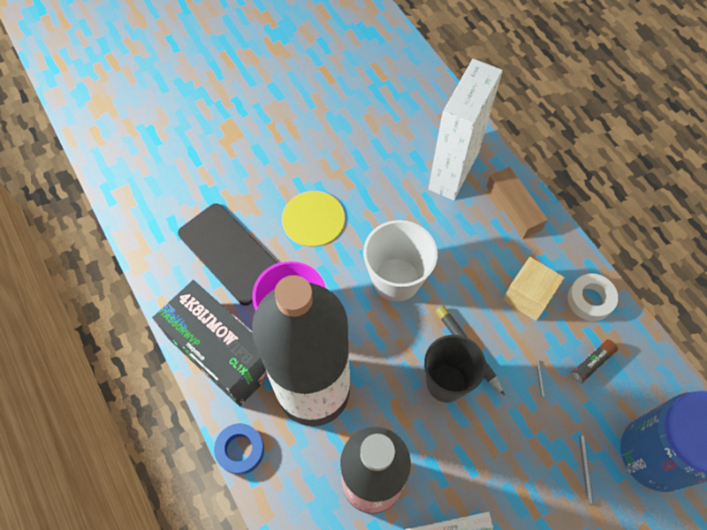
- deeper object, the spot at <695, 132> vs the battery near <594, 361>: The spot at <695, 132>.
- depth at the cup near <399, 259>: 90 centimeters.
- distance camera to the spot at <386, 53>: 106 centimeters.
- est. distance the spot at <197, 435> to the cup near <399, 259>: 103 centimeters.
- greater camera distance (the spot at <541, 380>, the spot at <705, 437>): The spot at <541, 380>.
